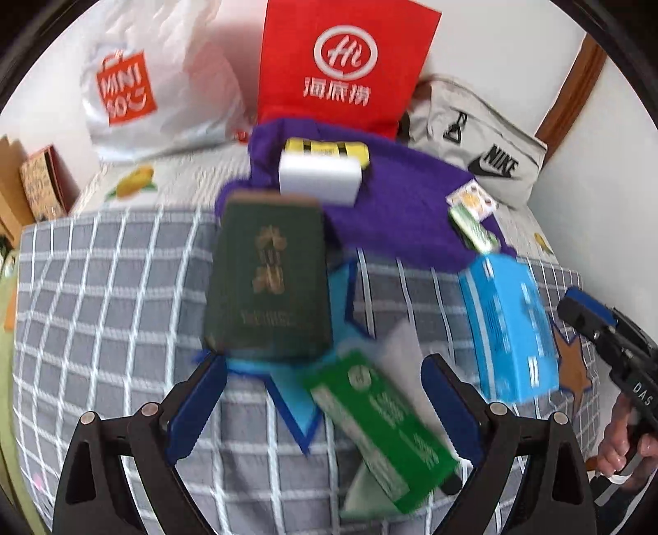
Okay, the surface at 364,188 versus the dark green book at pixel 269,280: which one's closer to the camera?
The dark green book at pixel 269,280 is closer.
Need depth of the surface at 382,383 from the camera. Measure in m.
Estimated at 0.177 metres.
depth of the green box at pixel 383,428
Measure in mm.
The camera is 152 millimetres from the green box at pixel 383,428.
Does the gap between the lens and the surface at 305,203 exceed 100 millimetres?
yes
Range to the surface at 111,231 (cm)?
Somewhere near 18.9 centimetres.
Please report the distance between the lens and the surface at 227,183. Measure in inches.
Estimated at 8.0 inches.
